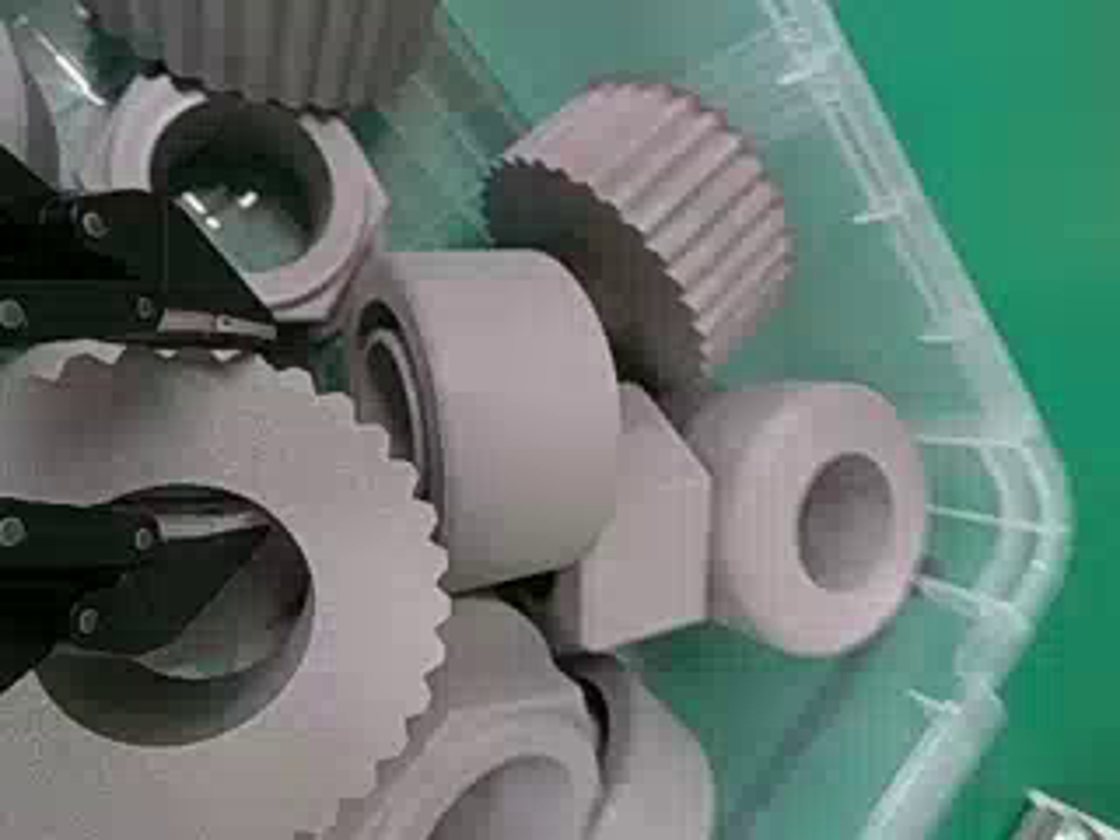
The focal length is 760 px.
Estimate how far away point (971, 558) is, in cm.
27.9
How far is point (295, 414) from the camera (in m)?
0.156
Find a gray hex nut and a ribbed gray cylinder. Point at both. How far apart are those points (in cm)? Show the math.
Gray hex nut: pixel (355, 211), depth ≈ 22.6 cm
Ribbed gray cylinder: pixel (708, 211), depth ≈ 22.5 cm
Gap across the image ≈ 10.6 cm
Depth gap = 22.6 - 22.5 = 0.1 cm
Total distance = sqrt(gap across the image^2 + depth gap^2) = sqrt(10.6^2 + 0.1^2) = 10.6 cm
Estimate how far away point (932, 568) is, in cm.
29.0
